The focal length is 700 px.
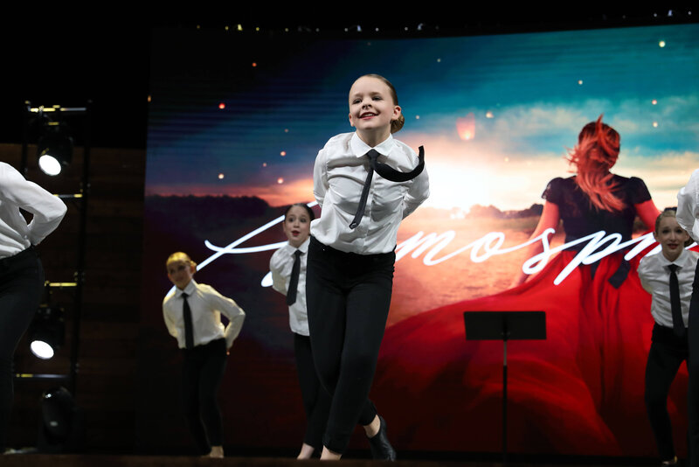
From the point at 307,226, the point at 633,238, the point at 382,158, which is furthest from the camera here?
the point at 633,238

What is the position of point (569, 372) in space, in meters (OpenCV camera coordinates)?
(1.76, 1.12, 5.58)

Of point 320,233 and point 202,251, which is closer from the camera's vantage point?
point 320,233

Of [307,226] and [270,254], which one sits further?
[270,254]

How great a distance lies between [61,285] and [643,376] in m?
4.69

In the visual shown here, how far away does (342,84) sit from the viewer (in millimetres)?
6055

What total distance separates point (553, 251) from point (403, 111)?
1713mm

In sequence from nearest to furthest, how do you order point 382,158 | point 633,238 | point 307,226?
point 382,158 → point 307,226 → point 633,238

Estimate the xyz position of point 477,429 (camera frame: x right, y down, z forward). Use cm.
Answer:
(104, 159, 564)

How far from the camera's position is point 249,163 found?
238 inches

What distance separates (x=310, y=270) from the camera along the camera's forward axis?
248 centimetres

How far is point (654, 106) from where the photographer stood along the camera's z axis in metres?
5.69

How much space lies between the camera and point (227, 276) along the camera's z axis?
19.7 feet

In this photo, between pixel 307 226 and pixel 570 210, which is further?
pixel 570 210

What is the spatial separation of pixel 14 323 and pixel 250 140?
12.2 feet

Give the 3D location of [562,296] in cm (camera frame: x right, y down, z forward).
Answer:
(173, 51, 567)

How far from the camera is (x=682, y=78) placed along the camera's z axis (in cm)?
566

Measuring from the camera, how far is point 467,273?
5789mm

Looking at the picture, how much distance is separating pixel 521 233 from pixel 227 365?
270 cm

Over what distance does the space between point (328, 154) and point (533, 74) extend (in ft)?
12.8

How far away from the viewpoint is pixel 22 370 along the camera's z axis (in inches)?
250

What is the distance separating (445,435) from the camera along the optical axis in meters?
5.66

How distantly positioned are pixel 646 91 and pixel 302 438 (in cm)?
405
